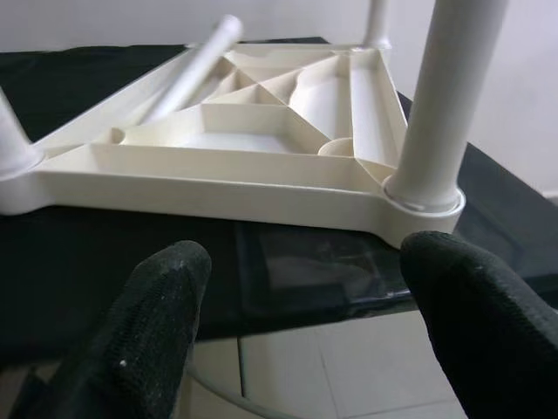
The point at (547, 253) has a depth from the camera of 23 cm.
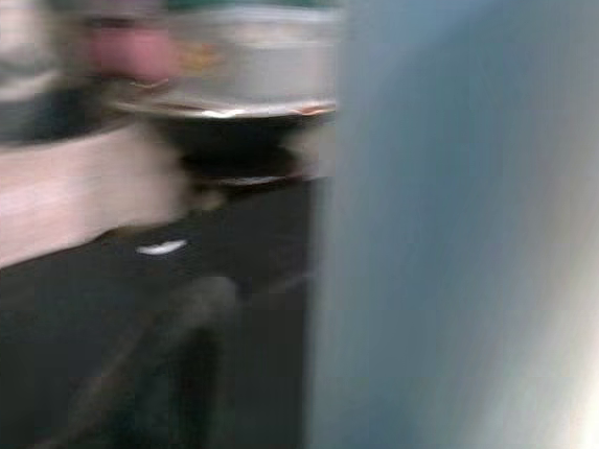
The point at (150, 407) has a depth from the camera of 6 cm.
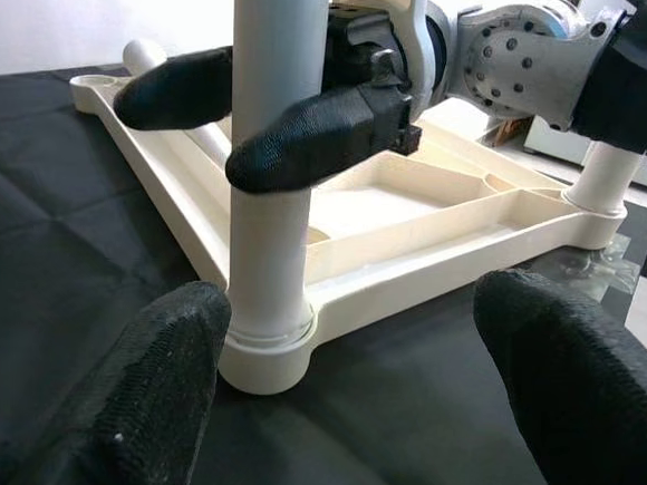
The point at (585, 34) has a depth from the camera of 21 cm.
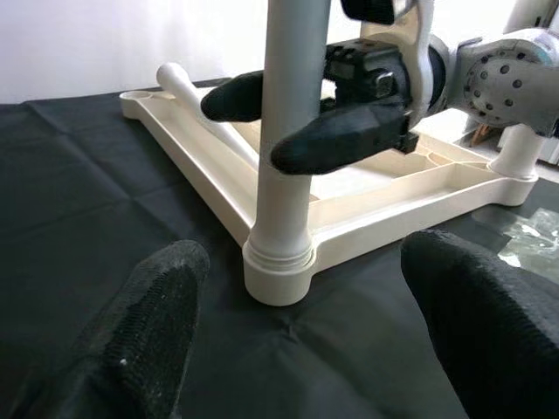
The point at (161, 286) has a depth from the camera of 7 cm.
